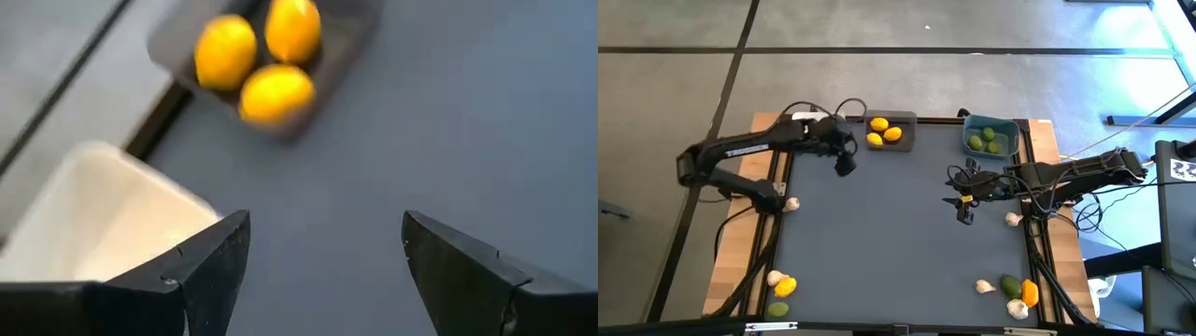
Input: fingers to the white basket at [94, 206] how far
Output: 25.3 cm
